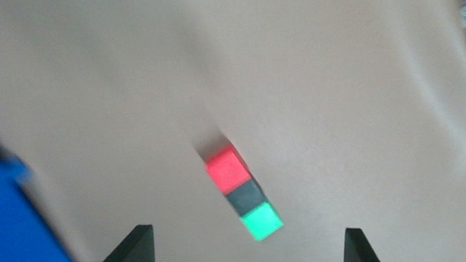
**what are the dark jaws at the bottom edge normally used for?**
gripping and picking things up

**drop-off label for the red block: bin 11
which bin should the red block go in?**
bin 11

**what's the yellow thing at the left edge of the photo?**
the thing at the left edge is blue, not yellow, and it's too blurry to say what it is.

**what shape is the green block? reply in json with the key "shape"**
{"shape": "cube"}

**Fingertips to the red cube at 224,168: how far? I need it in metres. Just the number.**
0.199

